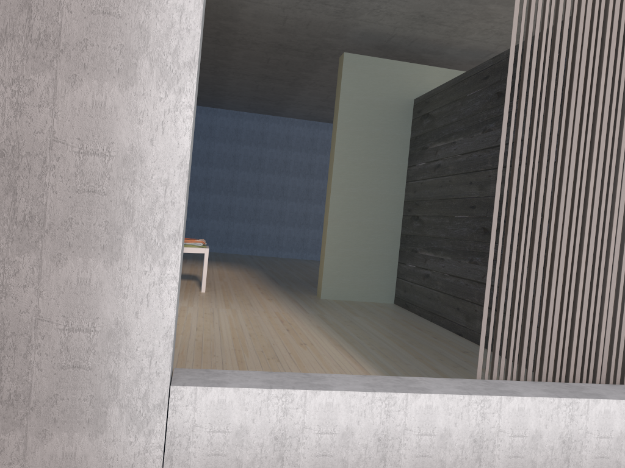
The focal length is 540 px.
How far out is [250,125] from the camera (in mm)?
10521

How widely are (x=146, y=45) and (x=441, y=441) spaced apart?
153 centimetres

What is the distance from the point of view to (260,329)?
148 inches

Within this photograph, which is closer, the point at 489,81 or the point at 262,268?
the point at 489,81

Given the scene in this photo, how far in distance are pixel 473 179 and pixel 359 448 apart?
2.95 m

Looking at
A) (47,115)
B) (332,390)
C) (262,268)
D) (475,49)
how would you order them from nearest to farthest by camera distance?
(47,115), (332,390), (475,49), (262,268)

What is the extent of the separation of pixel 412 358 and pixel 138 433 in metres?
2.09

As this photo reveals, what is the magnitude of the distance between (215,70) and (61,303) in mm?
6641

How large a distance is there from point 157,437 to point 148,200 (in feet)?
2.28

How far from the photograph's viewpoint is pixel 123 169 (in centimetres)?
154

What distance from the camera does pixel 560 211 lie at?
2057 mm

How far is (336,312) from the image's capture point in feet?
15.7

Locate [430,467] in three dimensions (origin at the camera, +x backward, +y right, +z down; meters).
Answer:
(-1.77, 0.39, 0.76)

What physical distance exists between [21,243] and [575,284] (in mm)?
1946

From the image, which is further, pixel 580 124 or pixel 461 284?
pixel 461 284

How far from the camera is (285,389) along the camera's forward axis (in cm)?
166

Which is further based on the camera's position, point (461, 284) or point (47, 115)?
point (461, 284)

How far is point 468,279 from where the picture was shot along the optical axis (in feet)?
13.7

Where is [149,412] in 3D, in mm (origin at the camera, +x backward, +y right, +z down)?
(-1579, -474, 521)

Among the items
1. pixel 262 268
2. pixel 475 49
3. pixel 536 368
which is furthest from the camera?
pixel 262 268

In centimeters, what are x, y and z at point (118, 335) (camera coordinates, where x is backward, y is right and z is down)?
(-155, -56, 29)

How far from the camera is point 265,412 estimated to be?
5.42 ft

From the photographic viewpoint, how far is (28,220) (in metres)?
1.49
